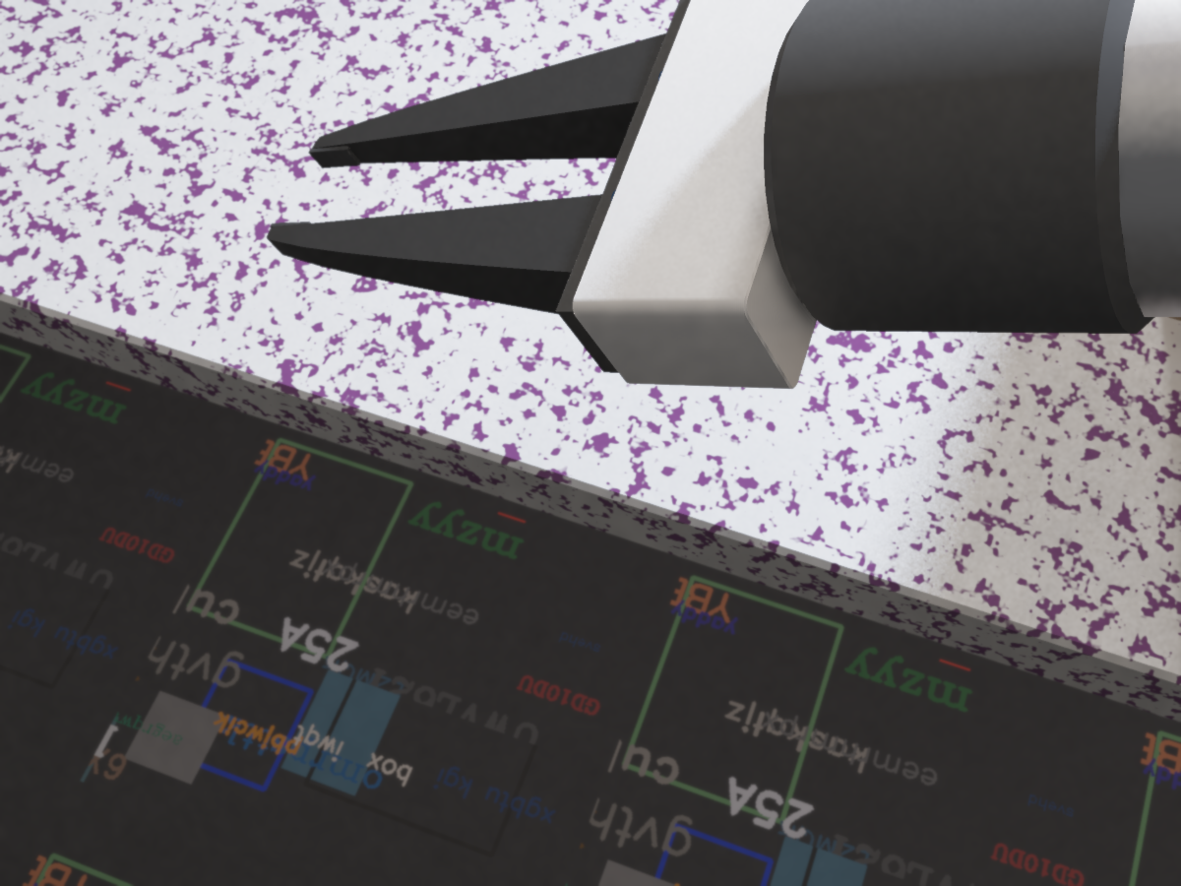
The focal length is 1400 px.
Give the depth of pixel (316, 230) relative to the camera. The distance from the camera to pixel (316, 230) is 35.3cm.
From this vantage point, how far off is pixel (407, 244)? The camera sees pixel (407, 244) at a depth of 33.0cm.
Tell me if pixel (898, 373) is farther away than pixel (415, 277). yes
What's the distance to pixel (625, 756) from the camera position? The camera is separated from pixel (625, 756) by 102.5cm.
